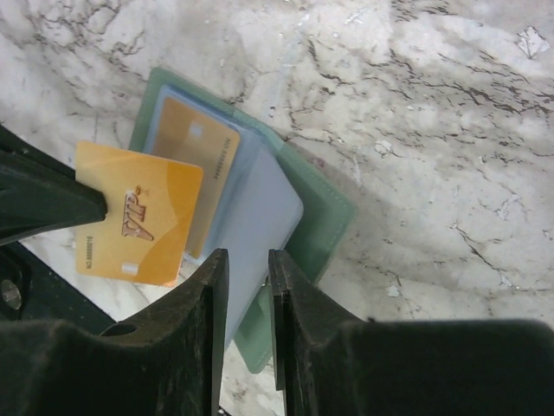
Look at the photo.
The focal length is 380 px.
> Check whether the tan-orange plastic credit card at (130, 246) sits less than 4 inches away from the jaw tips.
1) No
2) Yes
2
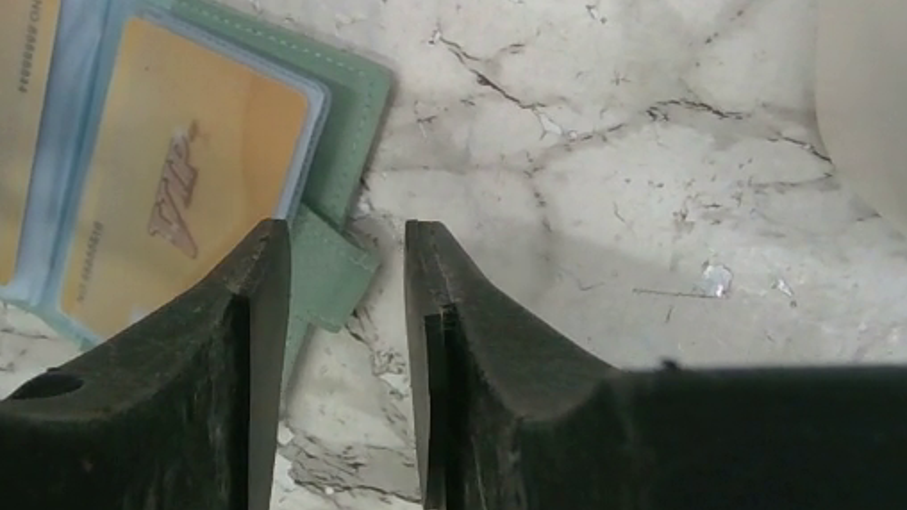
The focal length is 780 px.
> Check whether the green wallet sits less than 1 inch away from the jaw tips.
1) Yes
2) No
2
